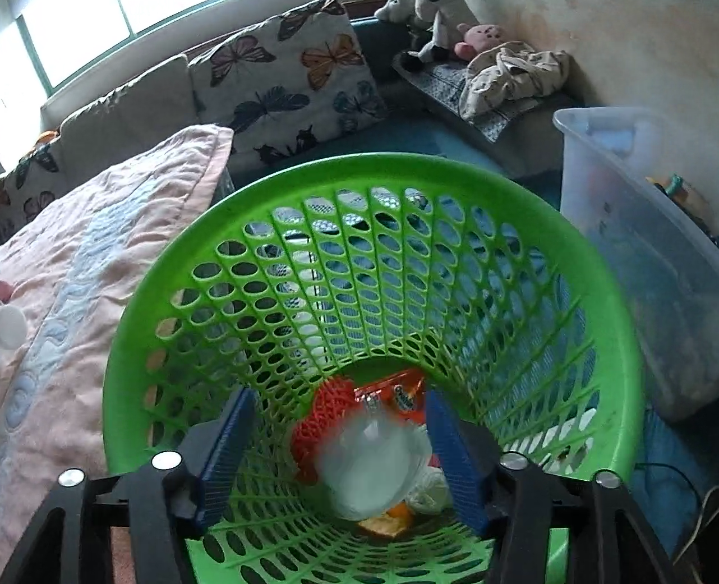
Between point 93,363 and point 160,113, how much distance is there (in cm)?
105.6

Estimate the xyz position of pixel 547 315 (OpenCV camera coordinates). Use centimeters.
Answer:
(11.3, 1.3, 18.5)

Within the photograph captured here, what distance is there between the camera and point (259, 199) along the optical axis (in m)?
0.222

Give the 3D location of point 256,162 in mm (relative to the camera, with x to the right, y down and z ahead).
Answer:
(-320, -408, 1001)

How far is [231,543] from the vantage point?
4.94 inches

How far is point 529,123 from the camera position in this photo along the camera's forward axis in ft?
2.035

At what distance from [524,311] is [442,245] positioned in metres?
0.079

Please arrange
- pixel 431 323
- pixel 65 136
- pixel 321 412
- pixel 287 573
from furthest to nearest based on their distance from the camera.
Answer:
pixel 65 136 > pixel 431 323 > pixel 321 412 > pixel 287 573

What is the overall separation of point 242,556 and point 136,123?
1.210 m

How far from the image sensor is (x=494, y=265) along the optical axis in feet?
0.721

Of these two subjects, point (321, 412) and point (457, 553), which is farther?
point (321, 412)

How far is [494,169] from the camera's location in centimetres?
74.5

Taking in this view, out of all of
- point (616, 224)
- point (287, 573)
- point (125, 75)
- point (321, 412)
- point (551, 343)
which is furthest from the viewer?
point (125, 75)

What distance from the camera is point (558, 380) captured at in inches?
6.75

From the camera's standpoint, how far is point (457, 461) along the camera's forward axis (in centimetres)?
8.3

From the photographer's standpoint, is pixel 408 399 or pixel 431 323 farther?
pixel 408 399

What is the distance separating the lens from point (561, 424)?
0.154 meters

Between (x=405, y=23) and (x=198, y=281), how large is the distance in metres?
1.218

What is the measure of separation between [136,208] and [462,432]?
354 millimetres

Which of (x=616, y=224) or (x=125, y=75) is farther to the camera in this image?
(x=125, y=75)

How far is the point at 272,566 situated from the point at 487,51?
1.013 m

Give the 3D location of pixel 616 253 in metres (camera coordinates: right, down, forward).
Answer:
(0.344, -0.054, 0.366)

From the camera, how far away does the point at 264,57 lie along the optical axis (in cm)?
85.8
